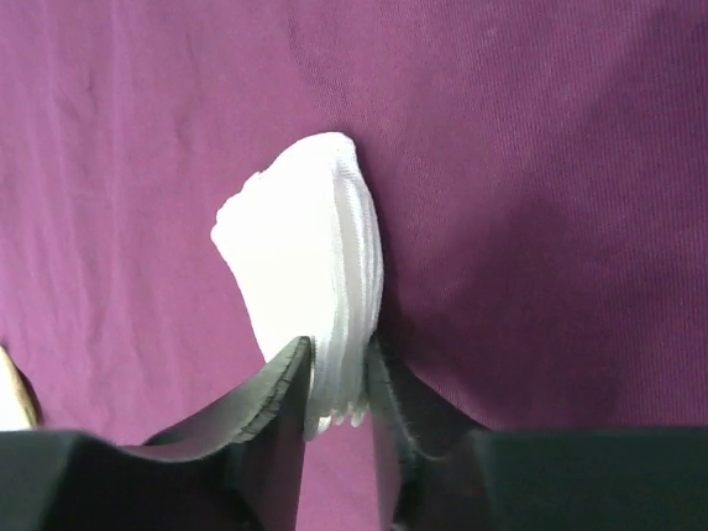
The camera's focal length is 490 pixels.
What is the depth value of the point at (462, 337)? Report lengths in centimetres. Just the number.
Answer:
13.0
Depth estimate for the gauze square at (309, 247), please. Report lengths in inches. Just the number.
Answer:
5.5
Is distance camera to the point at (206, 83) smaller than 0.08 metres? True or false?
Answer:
false
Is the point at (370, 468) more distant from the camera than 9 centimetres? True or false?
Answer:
true
